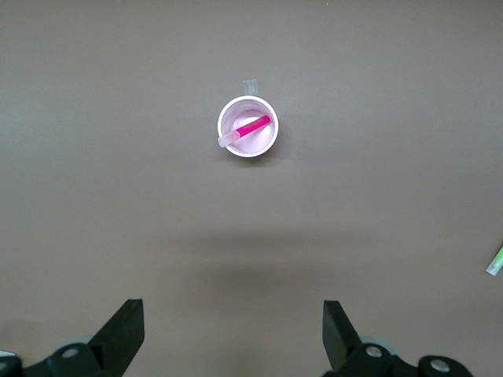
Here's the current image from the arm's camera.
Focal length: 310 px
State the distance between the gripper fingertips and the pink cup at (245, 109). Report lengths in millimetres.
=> Approximately 389 mm.
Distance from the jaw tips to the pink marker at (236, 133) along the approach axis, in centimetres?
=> Approximately 30.6 cm.
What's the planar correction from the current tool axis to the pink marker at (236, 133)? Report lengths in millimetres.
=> 16 mm left, 123 mm up.
